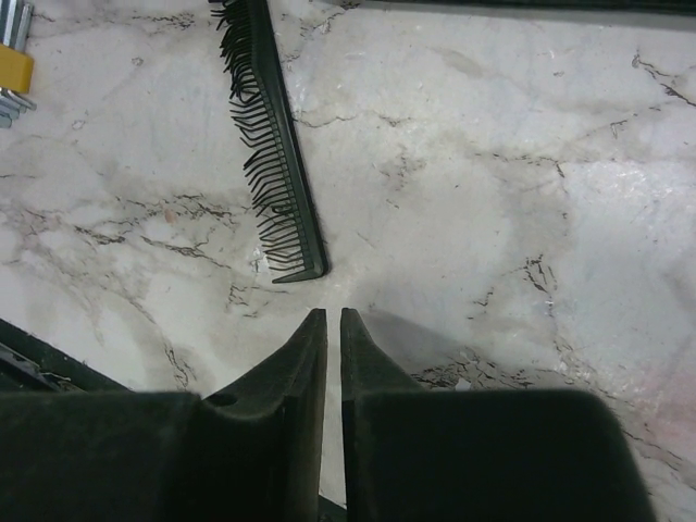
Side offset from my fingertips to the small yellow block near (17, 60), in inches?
My estimate is 5.9 inches to the left.
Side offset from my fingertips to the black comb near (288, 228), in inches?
My estimate is 0.7 inches to the left.
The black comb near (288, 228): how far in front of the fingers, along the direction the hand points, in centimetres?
4.1 centimetres forward.
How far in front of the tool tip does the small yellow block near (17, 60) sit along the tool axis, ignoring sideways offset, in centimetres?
12.0 centimetres along the approach axis.
